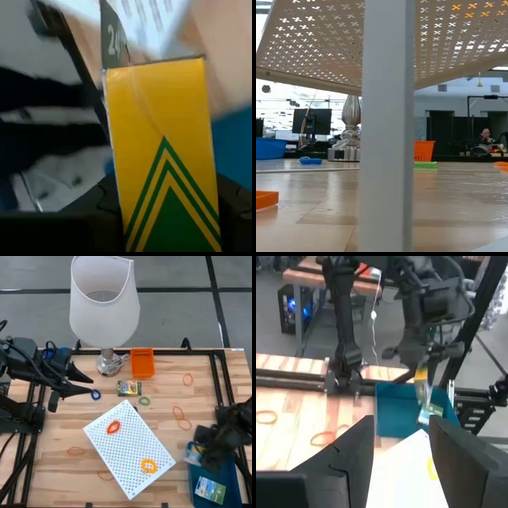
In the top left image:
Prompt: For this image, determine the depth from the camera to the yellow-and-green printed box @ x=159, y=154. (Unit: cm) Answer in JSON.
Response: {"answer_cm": 6.1}

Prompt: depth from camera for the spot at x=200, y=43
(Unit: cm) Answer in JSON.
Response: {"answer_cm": 28.6}

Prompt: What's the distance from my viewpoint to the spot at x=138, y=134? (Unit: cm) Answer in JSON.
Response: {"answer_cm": 6.2}

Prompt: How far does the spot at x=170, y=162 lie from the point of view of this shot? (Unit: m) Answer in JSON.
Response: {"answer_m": 0.061}

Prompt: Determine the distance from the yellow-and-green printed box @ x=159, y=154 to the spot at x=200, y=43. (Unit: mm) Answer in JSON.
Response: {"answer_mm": 266}

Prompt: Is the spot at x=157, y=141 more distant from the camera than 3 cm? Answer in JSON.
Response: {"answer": true}

